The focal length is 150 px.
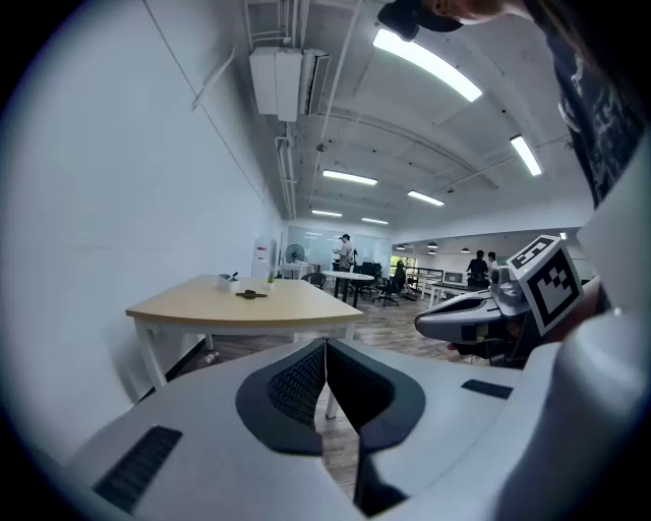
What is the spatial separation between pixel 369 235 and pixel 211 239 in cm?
500.2

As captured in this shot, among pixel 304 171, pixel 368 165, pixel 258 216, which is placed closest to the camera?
pixel 258 216

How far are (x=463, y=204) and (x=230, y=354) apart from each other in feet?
22.655

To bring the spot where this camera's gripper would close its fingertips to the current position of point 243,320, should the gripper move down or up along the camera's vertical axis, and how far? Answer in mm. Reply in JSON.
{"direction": "down", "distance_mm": 161}

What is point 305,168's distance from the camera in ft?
14.003

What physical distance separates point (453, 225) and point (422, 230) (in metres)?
1.096

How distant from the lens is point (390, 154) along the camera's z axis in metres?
3.136

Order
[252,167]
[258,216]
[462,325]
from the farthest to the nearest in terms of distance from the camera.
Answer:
[258,216] > [252,167] > [462,325]

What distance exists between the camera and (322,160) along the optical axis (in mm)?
3780

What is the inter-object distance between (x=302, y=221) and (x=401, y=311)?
4286mm

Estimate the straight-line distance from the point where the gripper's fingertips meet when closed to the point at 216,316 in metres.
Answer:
0.574

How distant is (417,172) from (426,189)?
3.752ft

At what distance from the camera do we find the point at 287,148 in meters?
2.228

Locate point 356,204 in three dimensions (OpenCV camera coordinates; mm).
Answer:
(1206, -2187, 5584)

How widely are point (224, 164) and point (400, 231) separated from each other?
580.9 cm

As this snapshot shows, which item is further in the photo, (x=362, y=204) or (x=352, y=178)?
(x=362, y=204)

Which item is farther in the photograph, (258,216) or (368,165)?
(368,165)

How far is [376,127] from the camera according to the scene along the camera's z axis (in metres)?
2.164

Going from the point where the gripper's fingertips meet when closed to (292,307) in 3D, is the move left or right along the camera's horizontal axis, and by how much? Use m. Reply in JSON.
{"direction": "left", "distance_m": 0.164}

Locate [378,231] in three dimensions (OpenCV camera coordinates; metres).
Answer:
(2.006, -1.109, 5.472)

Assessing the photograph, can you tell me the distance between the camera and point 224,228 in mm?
1663

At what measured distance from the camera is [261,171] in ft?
9.262

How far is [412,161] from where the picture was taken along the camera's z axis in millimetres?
3203

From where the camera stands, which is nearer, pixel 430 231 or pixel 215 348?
pixel 215 348

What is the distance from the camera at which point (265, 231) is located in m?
3.814

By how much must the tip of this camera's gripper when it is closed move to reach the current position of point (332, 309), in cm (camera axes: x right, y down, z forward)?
(2.8, 18.8, 63.1)

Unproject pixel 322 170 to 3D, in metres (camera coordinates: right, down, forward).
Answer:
(-0.058, -2.776, 4.284)
